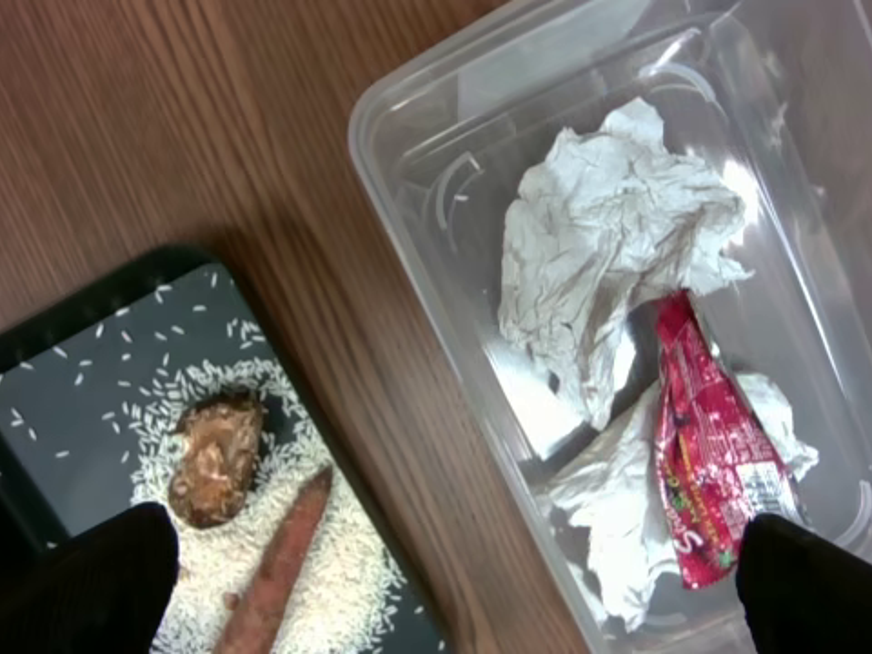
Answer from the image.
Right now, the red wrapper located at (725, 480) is 22 cm from the gripper tips.
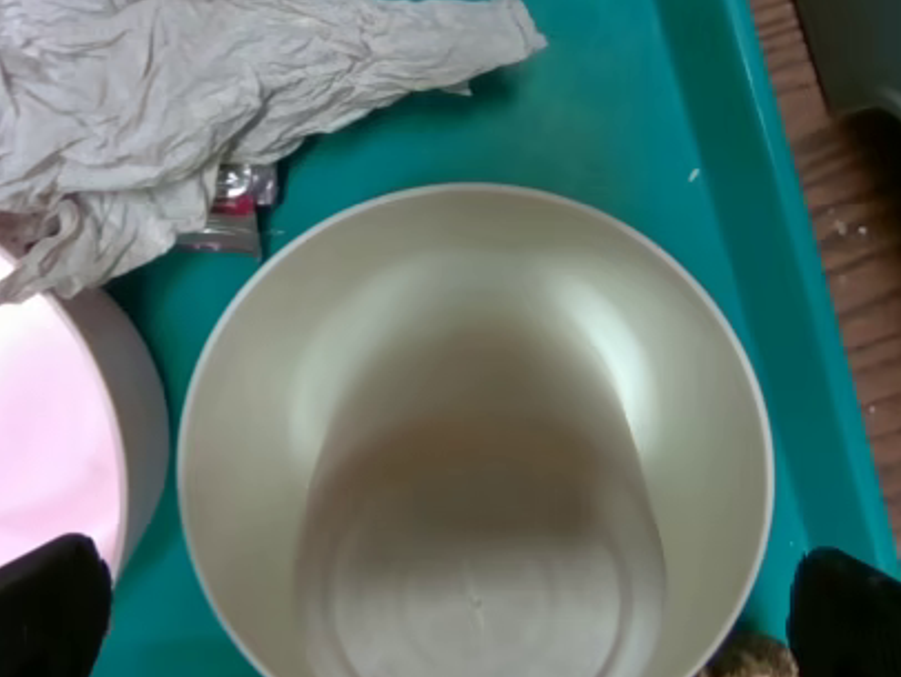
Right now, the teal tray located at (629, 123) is 13 cm from the gripper tips.
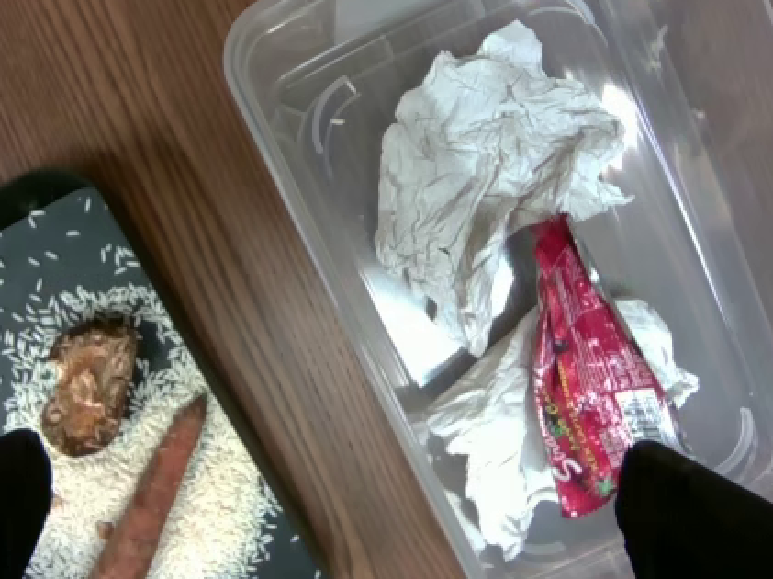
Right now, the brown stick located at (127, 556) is 24 cm from the gripper tips.
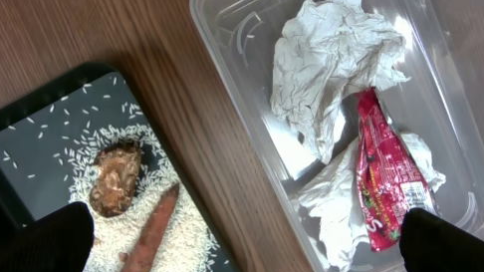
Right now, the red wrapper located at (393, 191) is 22 cm from the gripper tips.
